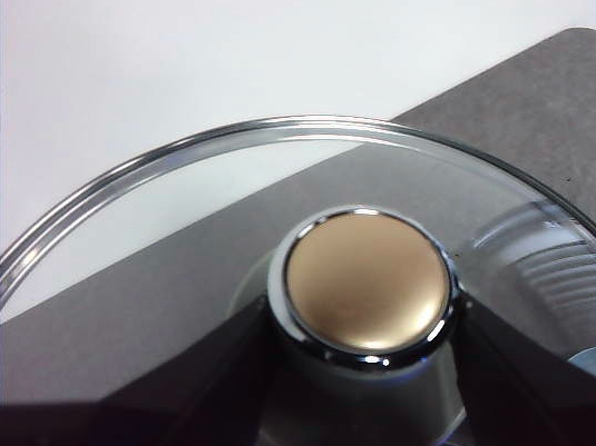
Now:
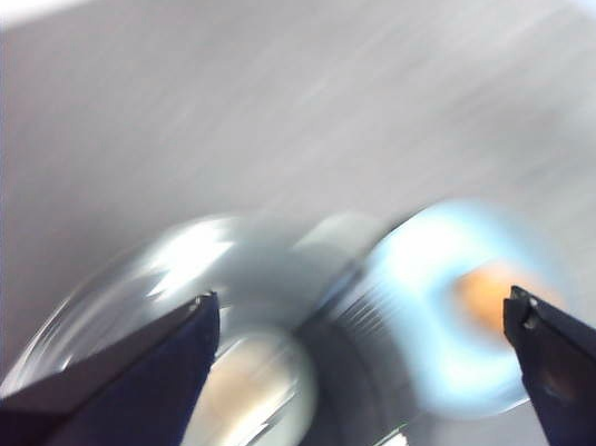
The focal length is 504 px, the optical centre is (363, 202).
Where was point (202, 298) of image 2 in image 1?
moved
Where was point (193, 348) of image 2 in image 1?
on the gripper
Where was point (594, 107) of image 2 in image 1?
out of view
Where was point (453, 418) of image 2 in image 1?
out of view
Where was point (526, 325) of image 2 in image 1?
on the gripper
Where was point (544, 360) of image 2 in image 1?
on the gripper
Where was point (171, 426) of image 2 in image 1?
on the gripper
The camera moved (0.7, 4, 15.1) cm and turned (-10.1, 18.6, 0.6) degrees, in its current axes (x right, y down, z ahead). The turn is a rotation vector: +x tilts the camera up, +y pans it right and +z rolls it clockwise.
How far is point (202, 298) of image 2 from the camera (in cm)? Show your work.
In image 1: it moved, so can't triangulate
Estimated depth ≈ 10.7 cm
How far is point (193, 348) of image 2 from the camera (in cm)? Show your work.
In image 1: it moves with the camera, so can't triangulate
Estimated depth ≈ 9.6 cm
